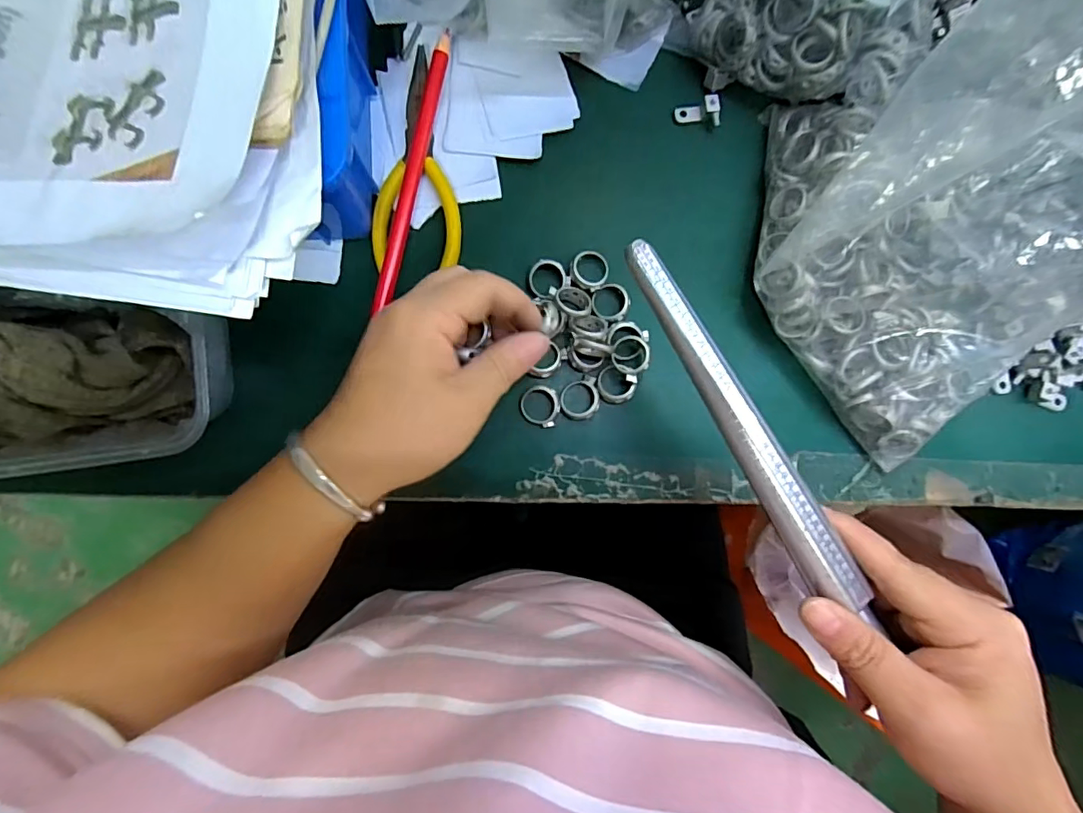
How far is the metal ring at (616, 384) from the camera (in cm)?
29.0
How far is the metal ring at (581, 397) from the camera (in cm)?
29.0
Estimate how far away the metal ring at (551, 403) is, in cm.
28.9
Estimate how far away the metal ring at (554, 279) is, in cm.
28.9
